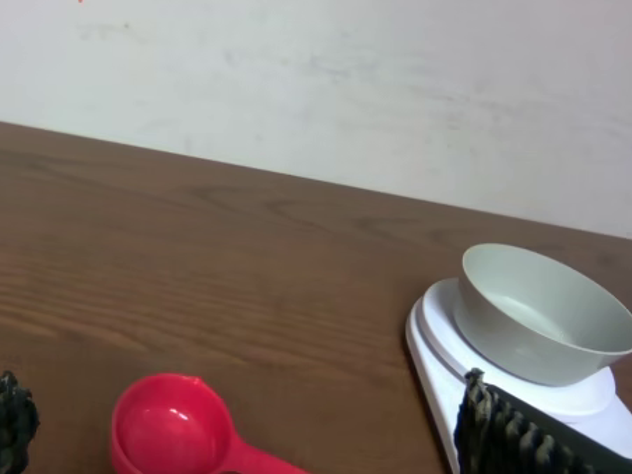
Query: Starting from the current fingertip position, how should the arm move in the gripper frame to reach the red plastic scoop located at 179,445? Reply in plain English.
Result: 39 mm to the left, 142 mm down and 111 mm forward to reach the red plastic scoop located at 179,445.
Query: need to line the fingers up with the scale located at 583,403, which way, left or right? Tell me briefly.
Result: Should be right.
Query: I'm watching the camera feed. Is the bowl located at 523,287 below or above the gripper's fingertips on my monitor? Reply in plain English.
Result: In the image, the bowl located at 523,287 is above the gripper's fingertips.
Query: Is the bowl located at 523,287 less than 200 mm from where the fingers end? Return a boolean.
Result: false
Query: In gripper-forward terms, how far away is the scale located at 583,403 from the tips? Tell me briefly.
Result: It's 159 mm.
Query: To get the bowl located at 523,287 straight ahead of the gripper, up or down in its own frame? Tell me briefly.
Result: The gripper should go down.
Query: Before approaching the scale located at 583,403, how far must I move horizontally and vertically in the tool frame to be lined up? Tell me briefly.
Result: It's 229 mm to the right and 159 mm down.
